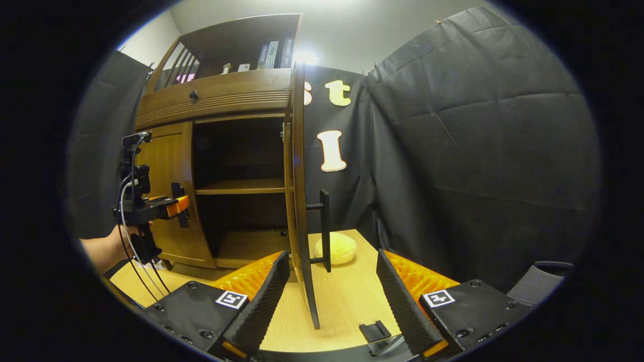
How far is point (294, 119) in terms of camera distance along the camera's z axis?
0.174 meters

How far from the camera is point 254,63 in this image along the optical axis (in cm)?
64.9

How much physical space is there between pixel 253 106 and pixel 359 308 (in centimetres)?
70.2

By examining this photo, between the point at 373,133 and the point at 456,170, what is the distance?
2.322 feet

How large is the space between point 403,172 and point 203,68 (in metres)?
1.290

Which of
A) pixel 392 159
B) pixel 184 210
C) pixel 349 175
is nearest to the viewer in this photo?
pixel 184 210

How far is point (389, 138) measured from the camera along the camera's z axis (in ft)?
3.327

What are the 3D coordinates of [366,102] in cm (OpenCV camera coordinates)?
(33.9, -68.9, 124.5)

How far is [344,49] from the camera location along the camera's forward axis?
111.2 cm

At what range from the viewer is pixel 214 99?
382mm

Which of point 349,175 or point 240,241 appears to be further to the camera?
point 349,175

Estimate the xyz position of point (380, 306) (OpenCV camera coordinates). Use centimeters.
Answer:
(16.5, 42.4, 39.0)

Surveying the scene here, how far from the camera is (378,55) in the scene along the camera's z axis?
109.3cm

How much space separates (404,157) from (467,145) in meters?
0.449

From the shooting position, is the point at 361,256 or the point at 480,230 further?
the point at 361,256

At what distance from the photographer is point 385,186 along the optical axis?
1022 millimetres

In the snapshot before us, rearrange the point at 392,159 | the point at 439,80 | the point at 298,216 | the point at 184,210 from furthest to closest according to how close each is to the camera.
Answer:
1. the point at 392,159
2. the point at 439,80
3. the point at 184,210
4. the point at 298,216

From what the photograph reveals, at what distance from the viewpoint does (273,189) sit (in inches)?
18.35

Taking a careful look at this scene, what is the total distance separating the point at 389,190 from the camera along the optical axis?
1.002 meters

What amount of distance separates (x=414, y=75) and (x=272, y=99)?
29.07 inches

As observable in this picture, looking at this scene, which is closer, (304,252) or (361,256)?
(304,252)

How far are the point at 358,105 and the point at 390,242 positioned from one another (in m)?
1.162

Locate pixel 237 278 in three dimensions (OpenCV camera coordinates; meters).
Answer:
(-0.058, 0.074, 0.095)
